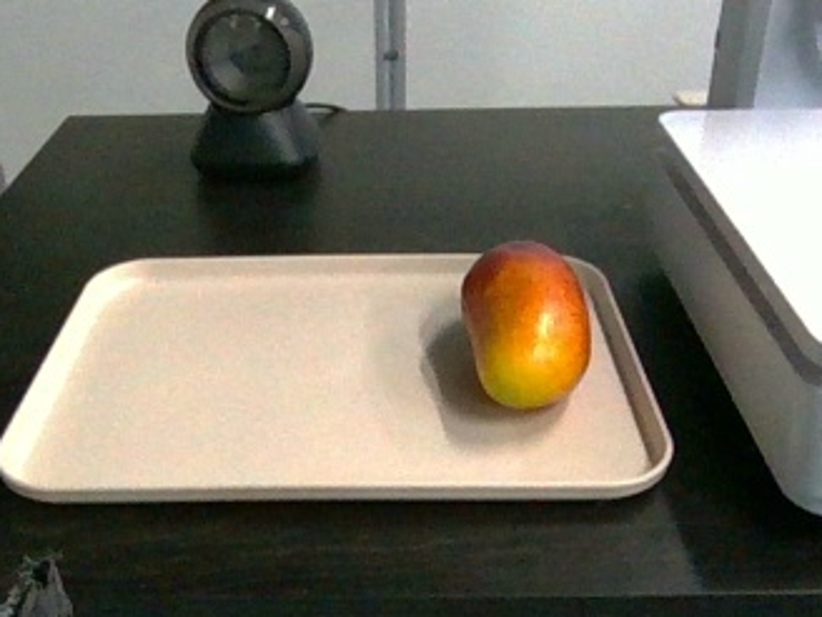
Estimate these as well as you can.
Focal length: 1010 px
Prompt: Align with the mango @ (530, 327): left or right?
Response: Easy: right.

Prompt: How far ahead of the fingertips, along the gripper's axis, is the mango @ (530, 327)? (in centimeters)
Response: Close to 32.8 centimeters.

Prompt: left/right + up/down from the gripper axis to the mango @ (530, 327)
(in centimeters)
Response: You'd move 6.5 centimeters to the right and 15.8 centimeters down.

